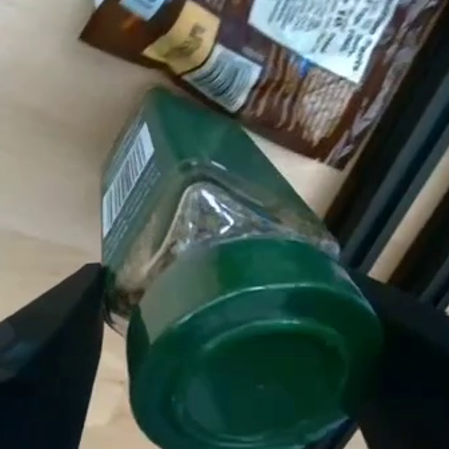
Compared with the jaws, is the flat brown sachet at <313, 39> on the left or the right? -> right
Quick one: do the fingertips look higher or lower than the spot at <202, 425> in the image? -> higher
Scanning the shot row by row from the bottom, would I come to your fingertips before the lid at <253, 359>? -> no
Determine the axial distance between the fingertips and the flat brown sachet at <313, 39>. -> around 7.0 cm
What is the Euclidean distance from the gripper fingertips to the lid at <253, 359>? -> around 4.2 cm
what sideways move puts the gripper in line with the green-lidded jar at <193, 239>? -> 0.5 cm left
